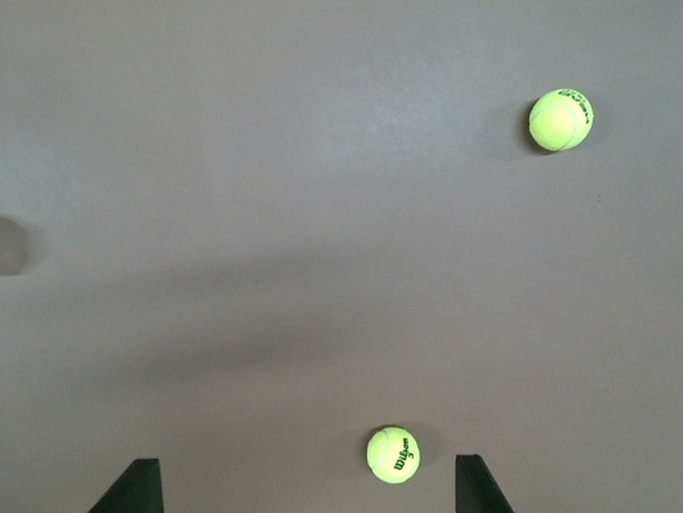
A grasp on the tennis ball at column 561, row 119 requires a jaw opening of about seven centimetres.
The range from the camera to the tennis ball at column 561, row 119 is fifty-five centimetres.
